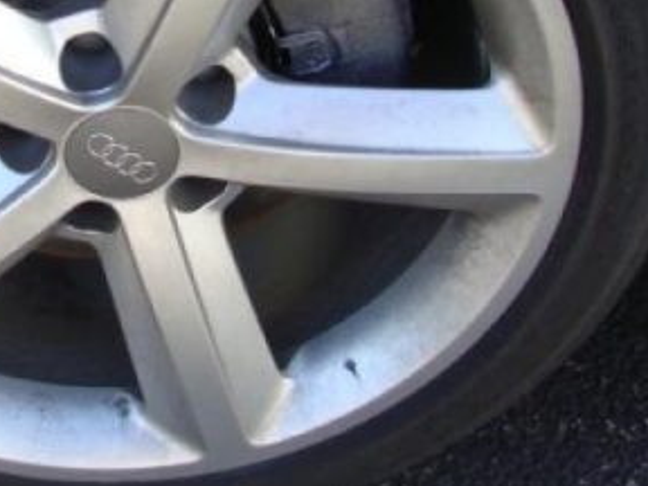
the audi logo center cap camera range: 1.54 m
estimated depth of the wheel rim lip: 1.68 m
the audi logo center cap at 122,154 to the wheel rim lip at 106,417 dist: 0.21 m
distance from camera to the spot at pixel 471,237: 1.62 m
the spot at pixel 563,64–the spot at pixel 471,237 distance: 0.15 m
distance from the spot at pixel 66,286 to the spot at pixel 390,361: 0.21 m
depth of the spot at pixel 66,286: 1.72 m
